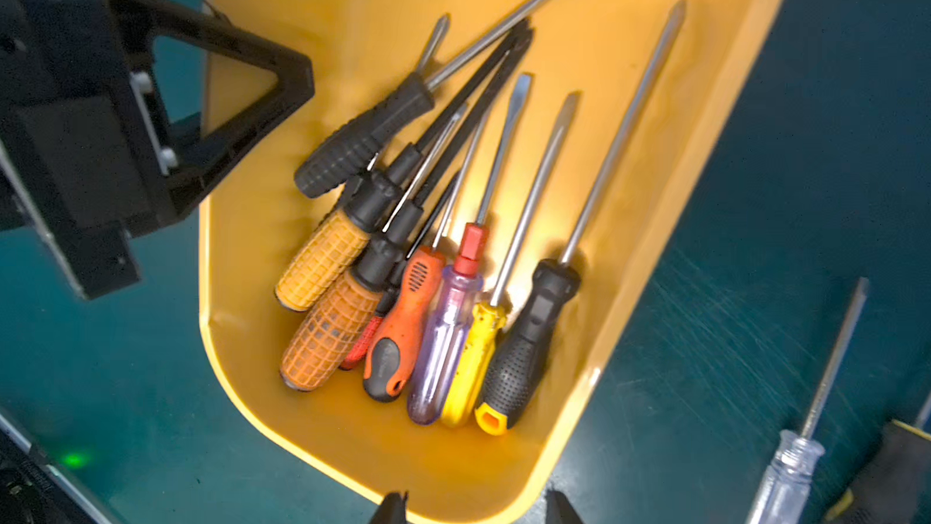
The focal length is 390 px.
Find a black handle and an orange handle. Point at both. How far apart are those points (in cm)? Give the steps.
Black handle: at (343, 155), depth ≈ 17.8 cm
Orange handle: at (393, 353), depth ≈ 19.7 cm
Gap across the image ≈ 8.8 cm
Depth gap = 19.7 − 17.8 = 1.9 cm
Total distance = √(gap across the image² + depth gap²) = √(8.8² + 1.9²) = 9.0 cm
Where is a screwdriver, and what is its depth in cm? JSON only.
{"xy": [514, 372], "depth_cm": 18.2}
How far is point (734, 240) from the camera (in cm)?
18.2
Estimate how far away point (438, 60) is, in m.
0.18
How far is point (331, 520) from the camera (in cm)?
26.1
